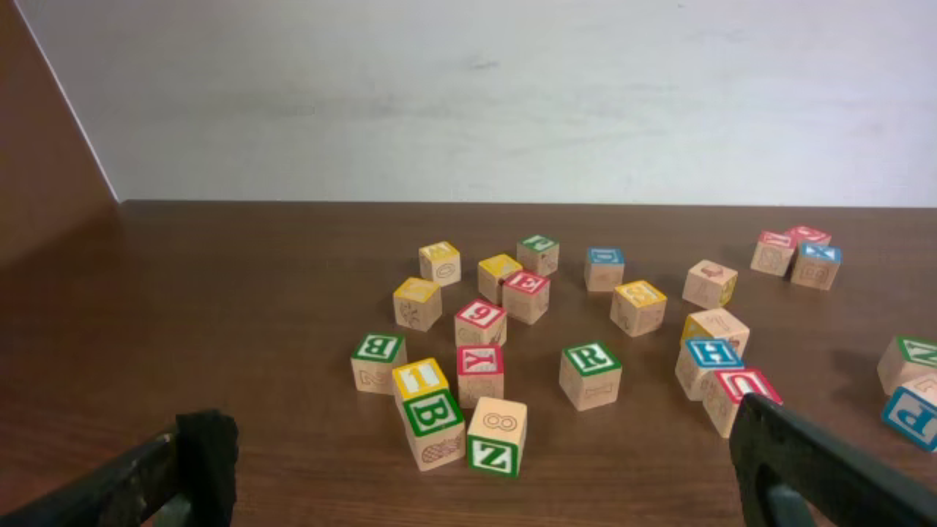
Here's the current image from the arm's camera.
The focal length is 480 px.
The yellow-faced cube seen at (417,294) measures 3.9 centimeters across.
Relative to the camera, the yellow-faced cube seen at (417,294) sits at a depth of 39.2 centimeters.
